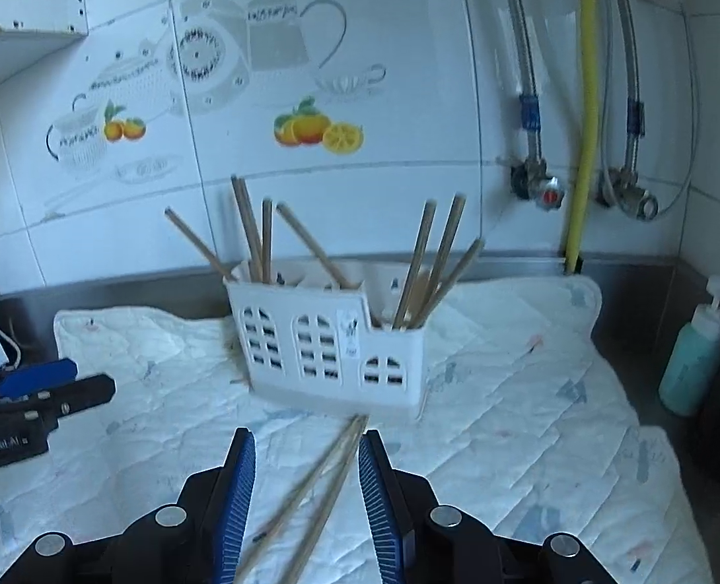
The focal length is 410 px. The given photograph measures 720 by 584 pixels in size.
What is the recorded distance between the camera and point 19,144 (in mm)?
415

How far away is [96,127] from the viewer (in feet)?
1.369

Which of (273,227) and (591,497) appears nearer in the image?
(591,497)

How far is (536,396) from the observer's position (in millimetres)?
405

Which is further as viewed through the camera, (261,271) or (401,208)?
(401,208)

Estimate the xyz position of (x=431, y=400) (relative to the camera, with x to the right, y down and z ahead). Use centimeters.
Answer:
(7.7, 11.2, 41.2)

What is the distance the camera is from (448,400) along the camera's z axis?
411 millimetres

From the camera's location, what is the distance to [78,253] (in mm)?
498

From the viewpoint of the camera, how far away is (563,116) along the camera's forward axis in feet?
1.332

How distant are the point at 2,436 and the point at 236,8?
0.460m

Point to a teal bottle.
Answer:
(691, 359)

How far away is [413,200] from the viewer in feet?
1.522

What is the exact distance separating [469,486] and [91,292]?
55.1cm

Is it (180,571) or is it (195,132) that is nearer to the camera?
(180,571)

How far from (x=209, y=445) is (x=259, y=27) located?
0.455 m

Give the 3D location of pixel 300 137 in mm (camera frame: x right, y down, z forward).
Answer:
(-63, -176, 434)

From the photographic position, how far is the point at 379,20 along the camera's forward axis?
1.223 ft

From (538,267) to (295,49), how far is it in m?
0.373
